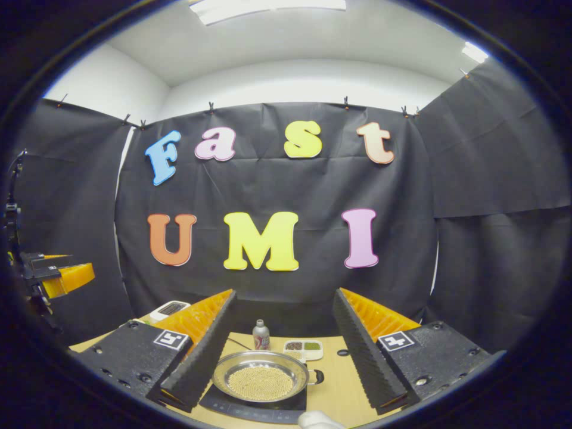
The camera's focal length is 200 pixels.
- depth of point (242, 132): 103.3 cm.
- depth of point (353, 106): 103.1 cm.
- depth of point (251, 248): 86.9 cm.
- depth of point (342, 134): 98.8 cm.
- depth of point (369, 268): 79.5 cm.
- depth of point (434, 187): 78.4 cm.
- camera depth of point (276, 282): 82.8 cm.
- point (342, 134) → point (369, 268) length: 82.6 cm.
